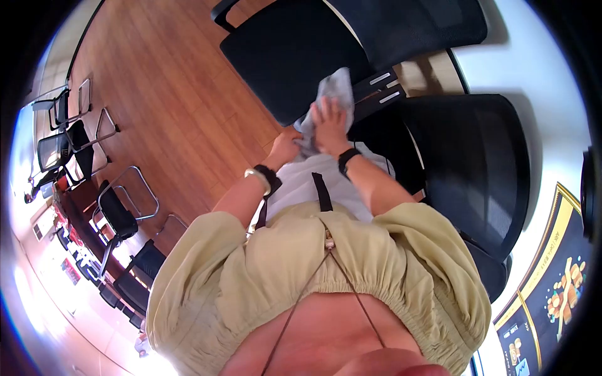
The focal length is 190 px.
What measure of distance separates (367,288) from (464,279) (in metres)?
0.109

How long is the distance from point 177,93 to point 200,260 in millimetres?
1466

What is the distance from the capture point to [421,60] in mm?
422

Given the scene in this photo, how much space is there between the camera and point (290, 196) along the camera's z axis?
1.865ft

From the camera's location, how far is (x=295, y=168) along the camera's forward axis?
0.705 meters

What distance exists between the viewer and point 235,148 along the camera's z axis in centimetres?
119.8

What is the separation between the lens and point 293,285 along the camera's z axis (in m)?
0.180

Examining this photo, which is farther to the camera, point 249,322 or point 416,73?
point 416,73

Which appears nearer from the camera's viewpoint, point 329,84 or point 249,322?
point 249,322

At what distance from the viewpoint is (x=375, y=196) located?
1.142ft

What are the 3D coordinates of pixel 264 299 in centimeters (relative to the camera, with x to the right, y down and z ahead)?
(-3.6, 10.2, 16.4)

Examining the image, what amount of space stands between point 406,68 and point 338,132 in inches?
17.70

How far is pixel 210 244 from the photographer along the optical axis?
0.738 feet

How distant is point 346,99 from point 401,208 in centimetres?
36.3

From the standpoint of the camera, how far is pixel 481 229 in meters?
0.451

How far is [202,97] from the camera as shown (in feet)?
3.550

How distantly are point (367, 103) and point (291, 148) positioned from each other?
25.7 centimetres

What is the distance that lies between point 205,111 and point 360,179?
120.7cm

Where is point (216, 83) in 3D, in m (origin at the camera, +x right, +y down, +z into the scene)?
(-0.576, -0.747, 1.042)

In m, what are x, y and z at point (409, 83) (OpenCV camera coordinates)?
(0.446, -0.459, 0.608)
